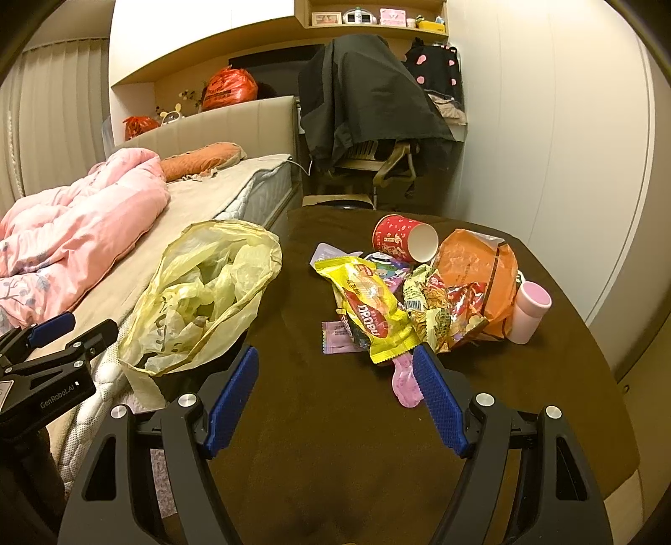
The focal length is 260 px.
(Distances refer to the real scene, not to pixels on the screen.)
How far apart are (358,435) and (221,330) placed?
6.40 inches

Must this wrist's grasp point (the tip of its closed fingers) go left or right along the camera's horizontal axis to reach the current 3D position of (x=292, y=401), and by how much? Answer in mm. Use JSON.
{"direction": "left", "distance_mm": 39}

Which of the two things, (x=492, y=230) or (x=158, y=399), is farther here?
(x=492, y=230)

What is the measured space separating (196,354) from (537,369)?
384 millimetres

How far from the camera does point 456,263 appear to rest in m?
0.311

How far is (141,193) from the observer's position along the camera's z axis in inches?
19.29

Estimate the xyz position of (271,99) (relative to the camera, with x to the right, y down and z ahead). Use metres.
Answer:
(-0.339, -0.961, 1.094)

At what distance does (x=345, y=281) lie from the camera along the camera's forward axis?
0.262m

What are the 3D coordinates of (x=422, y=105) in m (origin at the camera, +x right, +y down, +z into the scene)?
(0.356, -0.729, 0.847)

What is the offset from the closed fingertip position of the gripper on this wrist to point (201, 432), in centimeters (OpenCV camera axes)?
(-4.1, 0.8, -6.9)

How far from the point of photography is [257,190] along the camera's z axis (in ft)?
2.635

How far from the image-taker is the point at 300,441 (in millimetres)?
179

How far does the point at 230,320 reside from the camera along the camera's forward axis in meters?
0.244

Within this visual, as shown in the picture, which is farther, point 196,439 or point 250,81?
point 250,81

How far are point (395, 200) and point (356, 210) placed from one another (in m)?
0.945

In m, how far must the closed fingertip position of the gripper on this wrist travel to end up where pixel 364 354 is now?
0.132

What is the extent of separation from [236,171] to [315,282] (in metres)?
0.860

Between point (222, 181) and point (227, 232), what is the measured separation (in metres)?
0.575

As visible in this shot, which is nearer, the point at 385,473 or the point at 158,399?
the point at 385,473

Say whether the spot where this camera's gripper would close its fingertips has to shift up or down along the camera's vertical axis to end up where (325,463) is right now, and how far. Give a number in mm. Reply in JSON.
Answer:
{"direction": "down", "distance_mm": 105}

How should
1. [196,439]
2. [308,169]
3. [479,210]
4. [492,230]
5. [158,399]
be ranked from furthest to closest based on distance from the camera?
[308,169], [479,210], [492,230], [158,399], [196,439]

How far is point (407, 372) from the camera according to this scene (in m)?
0.221

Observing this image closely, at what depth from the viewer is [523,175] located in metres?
0.697

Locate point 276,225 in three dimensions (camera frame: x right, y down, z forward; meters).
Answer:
(-0.245, -0.233, 1.041)

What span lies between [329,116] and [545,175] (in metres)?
0.881

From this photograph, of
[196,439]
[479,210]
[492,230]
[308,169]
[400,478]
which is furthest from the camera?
[308,169]

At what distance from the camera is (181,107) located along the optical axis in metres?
1.443
